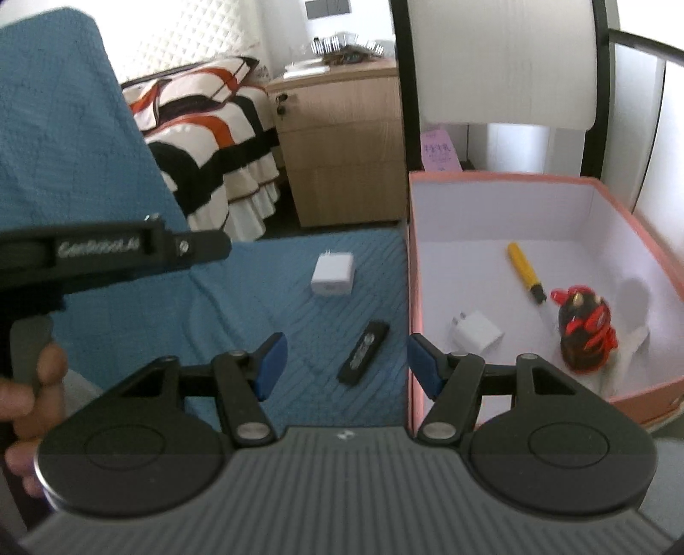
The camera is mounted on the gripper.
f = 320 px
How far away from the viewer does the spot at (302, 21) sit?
39.8 inches.
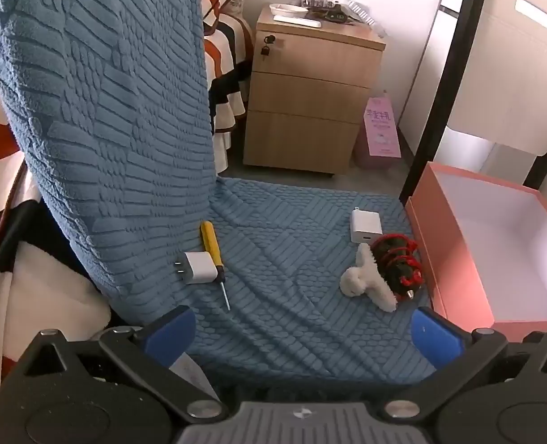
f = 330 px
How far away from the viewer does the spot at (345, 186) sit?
51.9 inches.
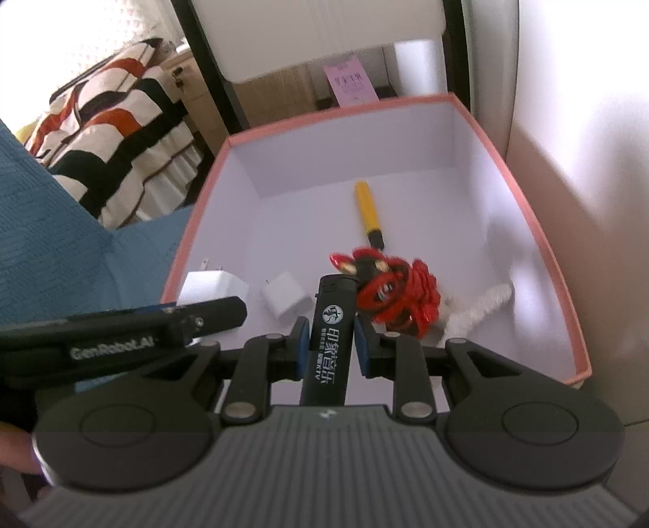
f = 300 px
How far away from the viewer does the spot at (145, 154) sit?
28.2 inches.
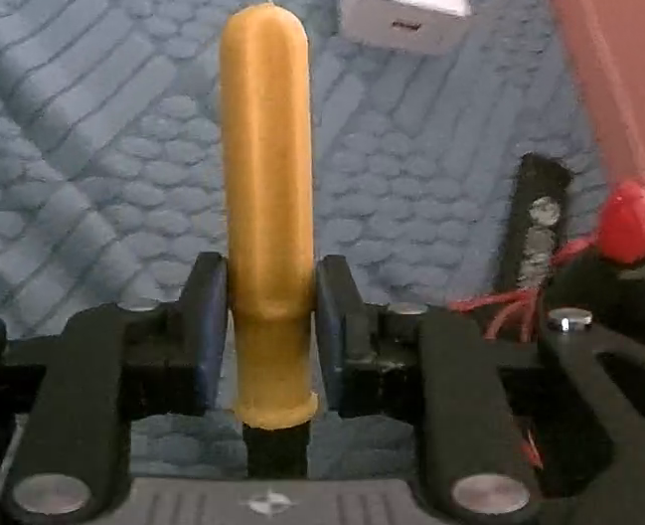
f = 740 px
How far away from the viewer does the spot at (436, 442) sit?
2.9 inches.
